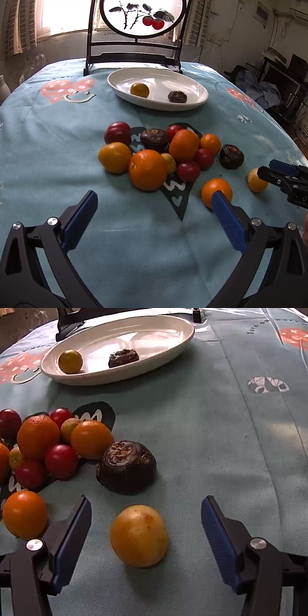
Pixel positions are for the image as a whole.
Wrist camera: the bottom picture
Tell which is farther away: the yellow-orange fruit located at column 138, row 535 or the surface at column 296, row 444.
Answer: The surface at column 296, row 444.
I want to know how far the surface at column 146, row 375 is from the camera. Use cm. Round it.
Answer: Approx. 28 centimeters.
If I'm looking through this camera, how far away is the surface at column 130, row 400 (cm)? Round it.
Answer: Approx. 25 centimeters.
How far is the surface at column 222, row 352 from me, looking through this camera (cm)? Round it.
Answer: Approx. 28 centimeters.
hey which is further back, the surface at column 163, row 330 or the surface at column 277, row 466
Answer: The surface at column 163, row 330.
